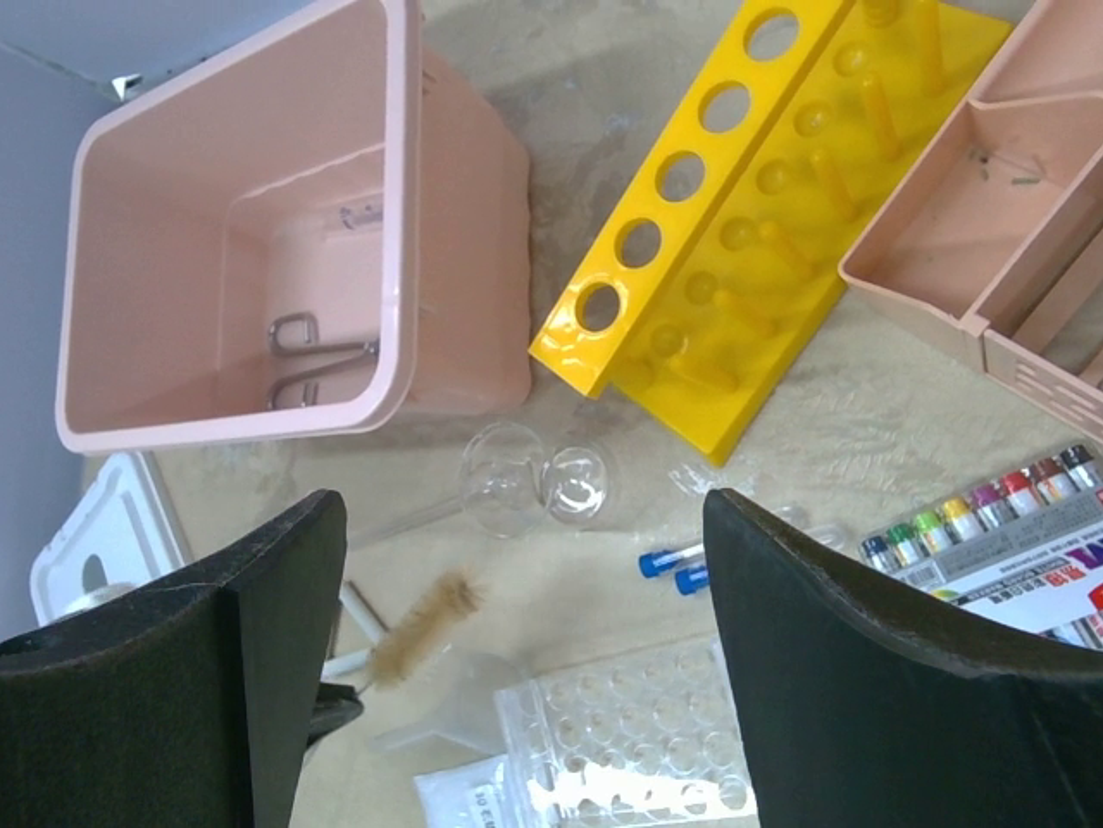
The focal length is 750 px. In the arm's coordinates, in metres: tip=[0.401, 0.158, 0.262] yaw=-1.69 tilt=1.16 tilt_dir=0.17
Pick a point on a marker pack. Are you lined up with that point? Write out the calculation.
Marker pack: at (1031, 551)
Going straight down, the gripper lands at: (815, 532)
Offset right in the image ≈ 0.086 m
Offset up in the image ≈ -0.009 m
Image right, in the arm's axes = (cos(yaw), sin(yaw)) = (cos(-1.69), sin(-1.69)) = (-0.119, -0.993)
Image up, in the arm's axes = (-sin(yaw), cos(yaw)) = (0.993, -0.119)
Move = offset right × image right + offset up × image up = 0.086 × (-0.119, -0.993) + (-0.009) × (0.993, -0.119) = (-0.019, -0.084) m
New position = tip + move = (0.401, 0.158) + (-0.019, -0.084) = (0.382, 0.074) m
Distance to move = √((-0.019)² + (-0.084)²) = 0.086 m
Lined up (within 0.02 m)? 0.086 ≥ 0.02, so no
